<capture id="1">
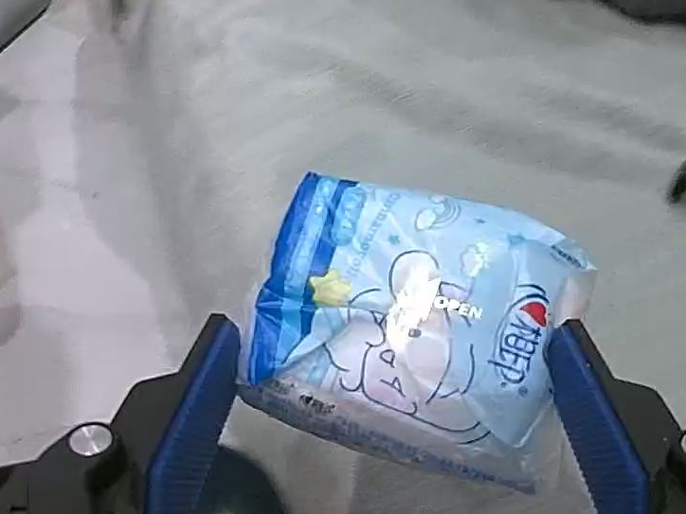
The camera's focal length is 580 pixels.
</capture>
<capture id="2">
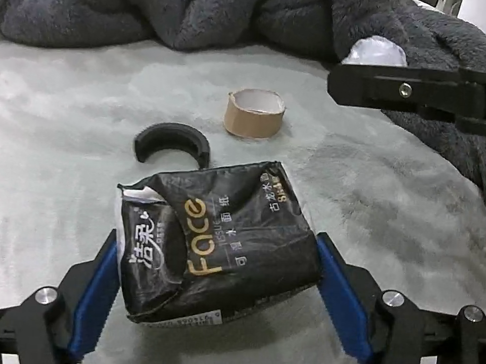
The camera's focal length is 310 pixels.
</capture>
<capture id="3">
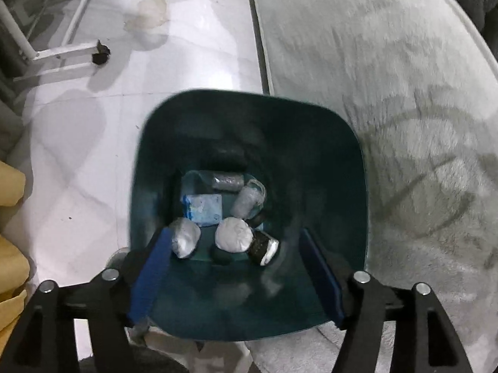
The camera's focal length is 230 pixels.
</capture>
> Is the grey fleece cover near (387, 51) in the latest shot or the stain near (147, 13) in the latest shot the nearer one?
The grey fleece cover.
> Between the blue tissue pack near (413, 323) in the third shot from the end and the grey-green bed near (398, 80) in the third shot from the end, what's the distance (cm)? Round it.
Approx. 19 cm.
